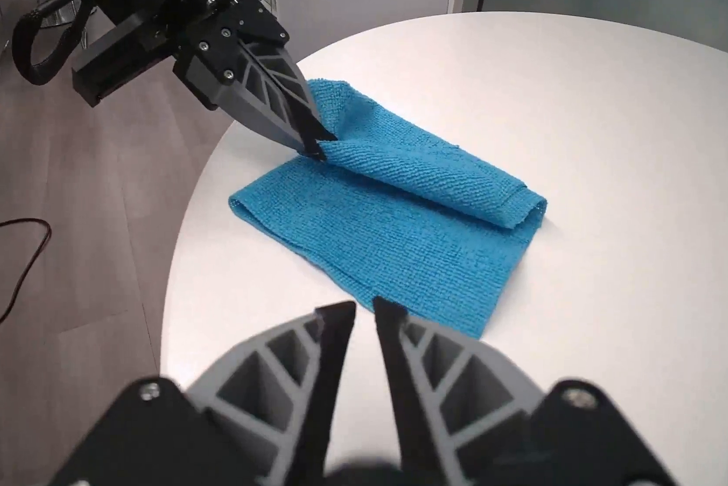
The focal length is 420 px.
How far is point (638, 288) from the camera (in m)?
0.21
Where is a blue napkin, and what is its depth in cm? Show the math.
Pixel: (409, 220)
Endpoints: (292, 159), (506, 279)
Span in pixels = sqrt((506 - 292)^2 + (279 - 159)^2) = 245 px
Real span ≈ 14.4 cm
Depth = focal length * real span / span in pixels = 420 * 14.4 / 245 = 24.7 cm
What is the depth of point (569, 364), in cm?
17.6
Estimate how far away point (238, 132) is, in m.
0.30
